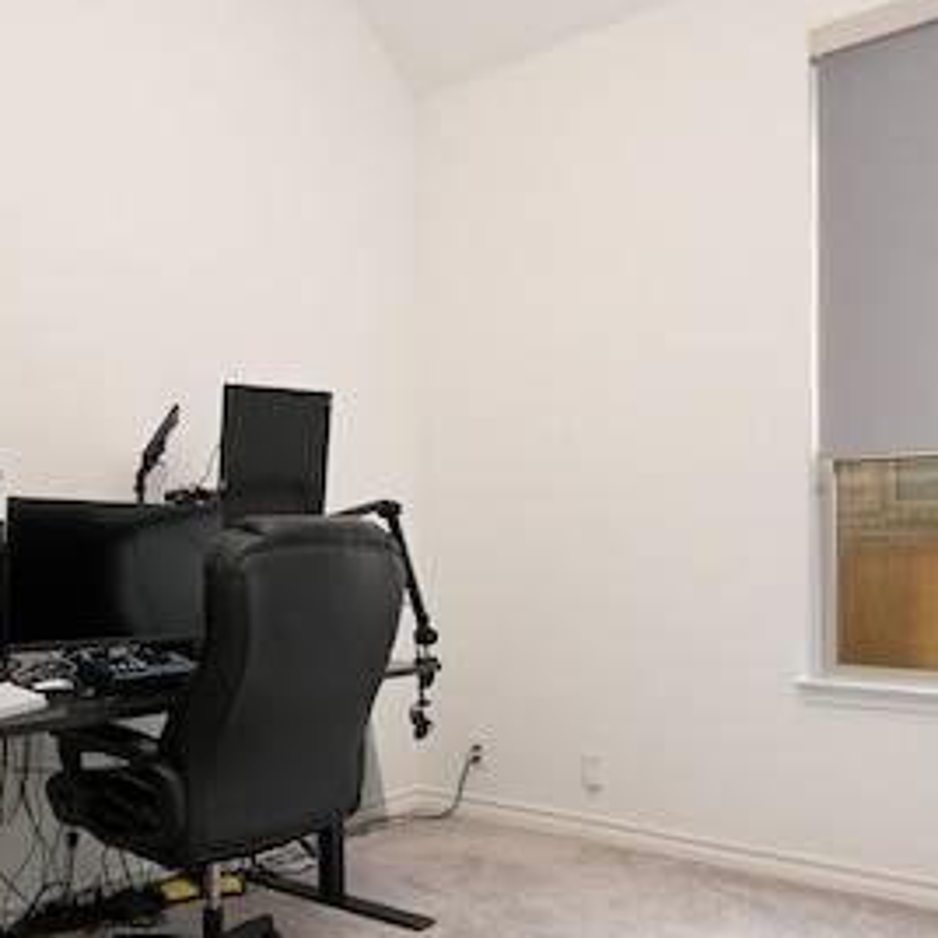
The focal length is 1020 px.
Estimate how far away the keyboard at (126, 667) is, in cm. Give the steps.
Edge pixels: (73, 673), (196, 662)
Actual size ≈ 32.1 cm
Size in pixels = √((196 - 73)² + (673 - 662)²) = 123 px
Depth = focal length · actual size / size in pixels = 1020 · 32.1 / 123 = 266.2 cm
